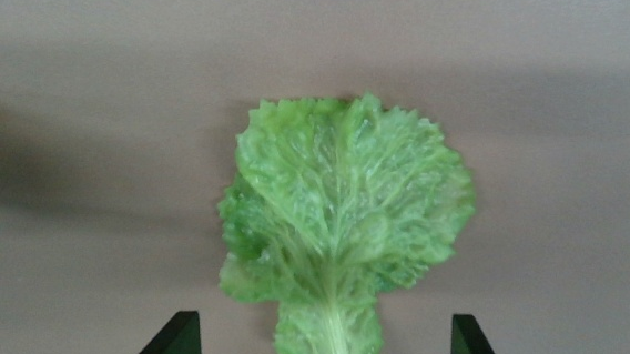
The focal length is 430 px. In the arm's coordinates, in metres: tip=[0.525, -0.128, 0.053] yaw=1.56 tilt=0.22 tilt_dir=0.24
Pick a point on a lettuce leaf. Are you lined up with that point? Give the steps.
Lettuce leaf: pixel (341, 231)
Spot straight below the gripper: (329, 273)
Gap right in the image ~ 0.007 m
Gap up in the image ~ 0.021 m
Image right, in the arm's axes = (cos(yaw), sin(yaw)) = (cos(1.56), sin(1.56)) = (0.011, 1.000)
Image up, in the arm's axes = (-sin(yaw), cos(yaw)) = (-1.000, 0.011)
Move = gap right * image right + gap up * image up = 0.007 * (0.011, 1.000) + 0.021 * (-1.000, 0.011) = (-0.021, 0.007) m
Goal = tip + move = (0.525, -0.128) + (-0.021, 0.007) = (0.504, -0.121) m
Distance to move = sqrt((-0.021)**2 + 0.007**2) = 0.022 m
Lined up (within 0.02 m)? 0.022 >= 0.02, so no
